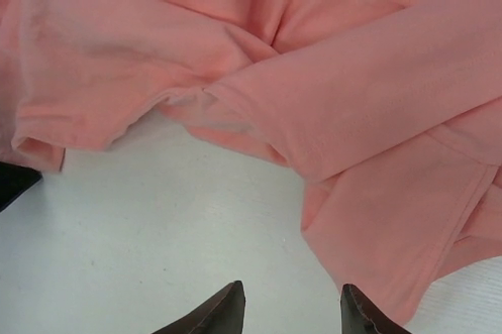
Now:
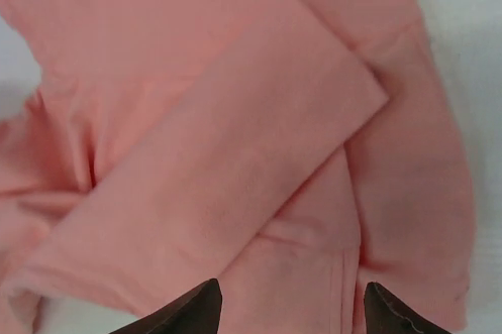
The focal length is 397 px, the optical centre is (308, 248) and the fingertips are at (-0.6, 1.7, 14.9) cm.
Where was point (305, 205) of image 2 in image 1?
[471, 123]
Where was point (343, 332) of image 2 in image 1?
[456, 229]
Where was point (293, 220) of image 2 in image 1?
[457, 131]
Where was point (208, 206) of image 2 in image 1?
[399, 96]
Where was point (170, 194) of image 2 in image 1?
[373, 74]
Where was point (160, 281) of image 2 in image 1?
[327, 138]
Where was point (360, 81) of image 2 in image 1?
out of view
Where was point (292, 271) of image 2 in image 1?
[442, 168]
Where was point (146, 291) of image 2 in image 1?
[311, 142]
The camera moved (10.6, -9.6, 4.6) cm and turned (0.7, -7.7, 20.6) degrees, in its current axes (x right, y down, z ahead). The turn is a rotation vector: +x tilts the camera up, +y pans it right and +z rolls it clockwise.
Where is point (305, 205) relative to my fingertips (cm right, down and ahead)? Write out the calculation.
Same point in image 1: (471, 123)
Lens distortion: small
Without the rotation = (471, 123) rotated by (-0.7, 7.7, -20.6) degrees = (477, 59)
Shift in x = 477 - 305 = 172 px
Pixels from centre = 477 - 308 = 169 px
Depth = (focal length × move right - pixels from centre × move ahead) / shift = (397 × 10.6 - 169 × 4.6) / 172 = (4208.2 - 777.4) / 172 = 3430.8 / 172 = 19.9 cm
Right of the camera = (x - centre x) × depth / focal length = (305 - 308) × 19.9 / 397 = -0.2 cm
Down from the camera = (y - centre y) × depth / focal length = (205 - 248) × 19.9 / 397 = -2.2 cm
From the fingertips = (right, down, depth) - fingertips = (-0.2, -2.2, 19.9) - (-0.6, 1.7, 14.9) = (0.4, -3.9, 5.0) cm
Is that point where the fingertips would close? no
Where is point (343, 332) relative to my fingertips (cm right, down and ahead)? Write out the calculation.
Same point in image 1: (456, 229)
Lens distortion: small
Without the rotation = (456, 229) rotated by (-0.7, 7.7, -20.6) degrees = (502, 169)
Shift in y = 169 - 332 = -163 px
Pixels from centre = 169 - 248 = -79 px
Depth = (focal length × move down - pixels from centre × move ahead) / shift = (397 × (-9.6) - (-79) × 4.6) / (-163) = (-3811.2 - (-363.4)) / (-163) = -3447.8 / (-163) = 21.2 cm
Right of the camera = (x - centre x) × depth / focal length = (343 - 308) × 21.2 / 397 = 1.9 cm
Down from the camera = (y - centre y) × depth / focal length = (332 - 248) × 21.2 / 397 = 4.5 cm
From the fingertips = (right, down, depth) - fingertips = (1.9, 4.5, 21.2) - (-0.6, 1.7, 14.9) = (2.5, 2.8, 6.3) cm
Is that point where the fingertips would close? no
